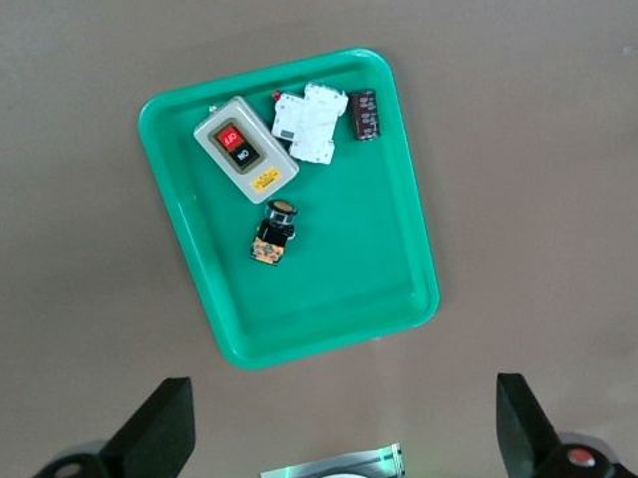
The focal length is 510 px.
the green tray at 354,278_width - 26.6 cm
